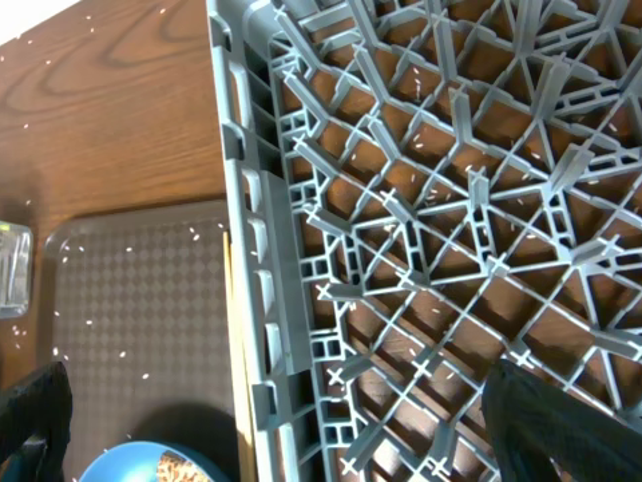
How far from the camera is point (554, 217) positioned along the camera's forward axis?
317 millimetres

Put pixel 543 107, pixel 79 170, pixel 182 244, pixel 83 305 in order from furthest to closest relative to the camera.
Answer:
pixel 79 170, pixel 83 305, pixel 182 244, pixel 543 107

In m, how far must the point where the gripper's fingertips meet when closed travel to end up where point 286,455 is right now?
0.236

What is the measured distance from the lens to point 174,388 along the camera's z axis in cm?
41.6

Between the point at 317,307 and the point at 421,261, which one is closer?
the point at 421,261

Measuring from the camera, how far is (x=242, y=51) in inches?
14.39

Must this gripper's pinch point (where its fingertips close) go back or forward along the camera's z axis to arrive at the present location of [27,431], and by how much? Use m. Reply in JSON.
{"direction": "back", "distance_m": 0.026}

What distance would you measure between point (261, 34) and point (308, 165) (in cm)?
12.9

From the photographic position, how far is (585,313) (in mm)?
307

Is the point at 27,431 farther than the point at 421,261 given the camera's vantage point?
No

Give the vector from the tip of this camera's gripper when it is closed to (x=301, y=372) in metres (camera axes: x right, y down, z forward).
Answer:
(-0.007, 0.071, 0.254)

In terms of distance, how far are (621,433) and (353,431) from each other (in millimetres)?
303

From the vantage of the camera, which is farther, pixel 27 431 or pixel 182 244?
pixel 182 244

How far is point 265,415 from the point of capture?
28.7 centimetres

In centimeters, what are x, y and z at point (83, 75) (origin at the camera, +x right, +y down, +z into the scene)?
(-30.3, -21.1, 52.3)

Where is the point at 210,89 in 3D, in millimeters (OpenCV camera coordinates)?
(-118, -162, 452)

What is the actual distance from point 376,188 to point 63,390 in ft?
1.010

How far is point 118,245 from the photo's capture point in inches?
18.28

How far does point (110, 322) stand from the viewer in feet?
1.491

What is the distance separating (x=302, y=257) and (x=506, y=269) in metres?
0.158

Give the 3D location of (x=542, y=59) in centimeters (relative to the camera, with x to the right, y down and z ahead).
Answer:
(15.9, -13.1, 32.6)

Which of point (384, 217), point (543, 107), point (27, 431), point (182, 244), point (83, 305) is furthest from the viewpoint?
point (83, 305)

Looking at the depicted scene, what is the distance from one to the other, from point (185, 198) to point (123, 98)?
16.3cm

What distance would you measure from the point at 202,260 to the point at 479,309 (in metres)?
0.254

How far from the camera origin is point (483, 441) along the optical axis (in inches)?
3.53

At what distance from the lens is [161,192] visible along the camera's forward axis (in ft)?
1.497

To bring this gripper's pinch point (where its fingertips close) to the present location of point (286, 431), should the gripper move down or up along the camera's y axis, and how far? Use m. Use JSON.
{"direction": "down", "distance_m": 0.100}
